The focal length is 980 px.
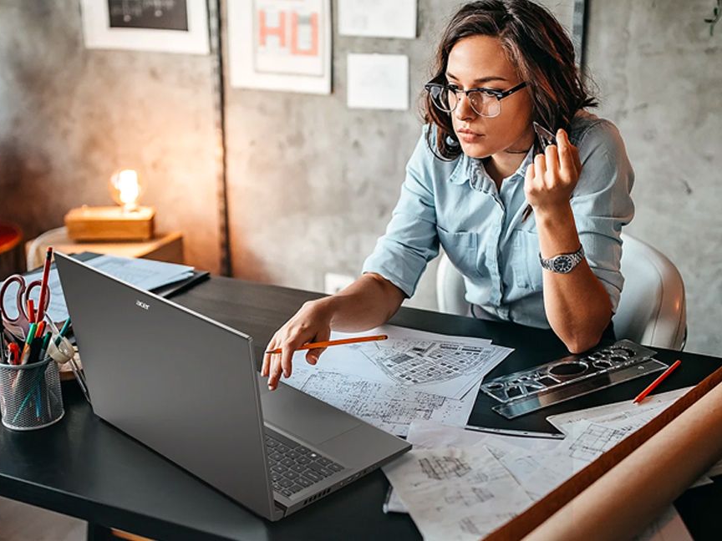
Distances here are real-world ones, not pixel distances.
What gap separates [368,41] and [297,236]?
27.8 inches

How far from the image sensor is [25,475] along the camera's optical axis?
1263 mm

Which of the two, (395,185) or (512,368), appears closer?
(512,368)

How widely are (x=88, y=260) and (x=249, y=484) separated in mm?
1016

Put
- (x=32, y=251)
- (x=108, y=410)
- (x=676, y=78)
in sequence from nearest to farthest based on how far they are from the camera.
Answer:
(x=108, y=410) → (x=676, y=78) → (x=32, y=251)

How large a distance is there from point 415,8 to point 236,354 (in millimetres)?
2022

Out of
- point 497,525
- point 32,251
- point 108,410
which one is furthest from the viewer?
point 32,251

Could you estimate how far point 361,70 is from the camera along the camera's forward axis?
3.00 m

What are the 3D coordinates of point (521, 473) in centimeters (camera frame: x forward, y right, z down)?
(123, 20, 26)

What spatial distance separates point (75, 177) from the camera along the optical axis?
3552 millimetres

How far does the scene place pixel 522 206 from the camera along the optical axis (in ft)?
6.07

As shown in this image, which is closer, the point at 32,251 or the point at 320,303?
the point at 320,303

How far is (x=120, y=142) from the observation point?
136 inches

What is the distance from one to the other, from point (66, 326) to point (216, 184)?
1.82 meters

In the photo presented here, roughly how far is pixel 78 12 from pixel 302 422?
95.5 inches

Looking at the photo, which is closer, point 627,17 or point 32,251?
point 627,17

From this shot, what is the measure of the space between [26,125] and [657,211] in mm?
2219

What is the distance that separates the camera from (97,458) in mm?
1305

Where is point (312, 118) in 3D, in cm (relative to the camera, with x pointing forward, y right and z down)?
(313, -16, -48)

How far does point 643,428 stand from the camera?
125cm

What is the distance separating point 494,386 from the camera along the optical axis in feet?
4.83

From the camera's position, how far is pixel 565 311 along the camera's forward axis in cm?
160

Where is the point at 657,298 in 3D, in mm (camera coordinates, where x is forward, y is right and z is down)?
(1804, 548, 52)
